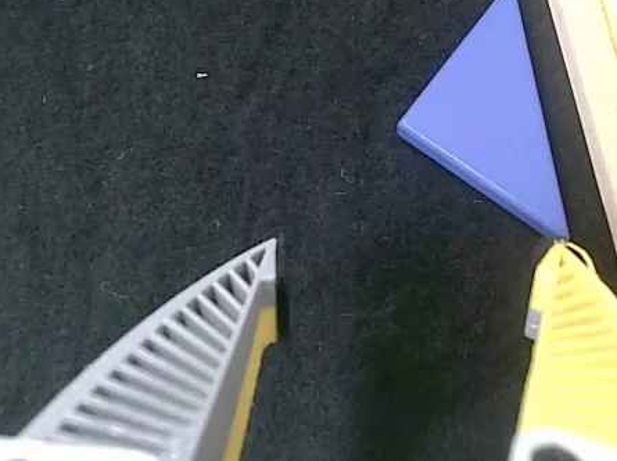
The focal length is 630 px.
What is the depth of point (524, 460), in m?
0.077
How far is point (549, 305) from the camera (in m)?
0.114
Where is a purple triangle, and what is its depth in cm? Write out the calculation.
Location: (492, 122)
Endpoints: (404, 140), (541, 109)
Size in the image = sqrt((541 - 404)^2 + (140 - 109)^2) = 140 px
Actual size ≈ 3.3 cm
Depth = focal length * actual size / size in the image = 630 * 3.3 / 140 = 14.8 cm
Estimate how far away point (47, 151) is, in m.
0.172
